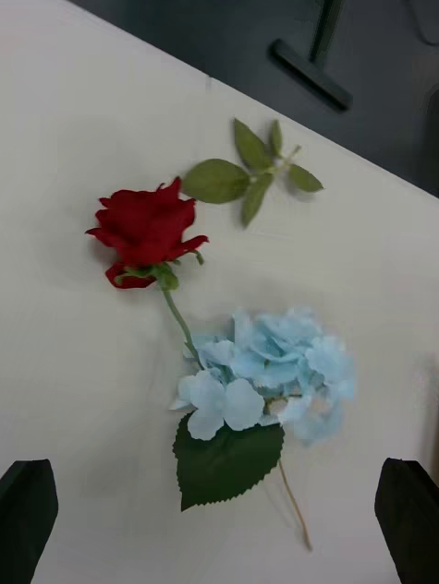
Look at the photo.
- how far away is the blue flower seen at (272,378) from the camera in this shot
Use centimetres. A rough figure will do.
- 30 centimetres.
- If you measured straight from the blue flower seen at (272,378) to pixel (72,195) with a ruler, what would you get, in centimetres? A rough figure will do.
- 22 centimetres.
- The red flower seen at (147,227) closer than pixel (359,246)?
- Yes.
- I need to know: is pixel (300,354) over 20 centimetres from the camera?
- Yes.
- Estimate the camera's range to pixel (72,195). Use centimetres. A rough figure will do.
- 30 centimetres.
